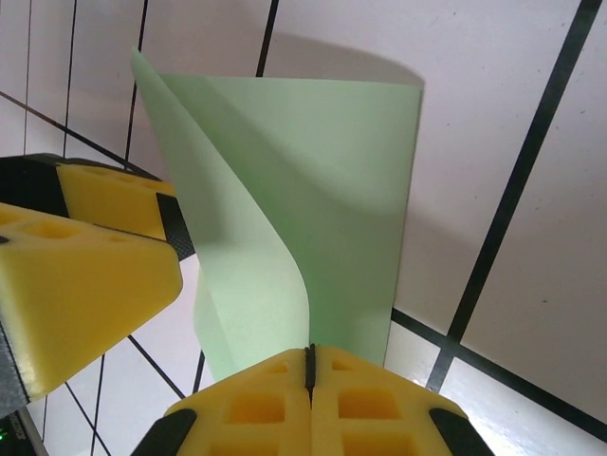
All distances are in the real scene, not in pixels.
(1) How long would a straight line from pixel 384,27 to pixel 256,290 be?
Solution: Straight-line distance, pixel 384,27 to pixel 256,290: 90 millimeters.
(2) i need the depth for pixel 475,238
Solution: The estimated depth of pixel 475,238 from the camera is 98 millimeters.
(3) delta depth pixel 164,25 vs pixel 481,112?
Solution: Depth-wise, pixel 164,25 exceeds pixel 481,112 by 90 millimeters.
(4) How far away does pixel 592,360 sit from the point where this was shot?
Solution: The scene depth at pixel 592,360 is 84 millimeters.
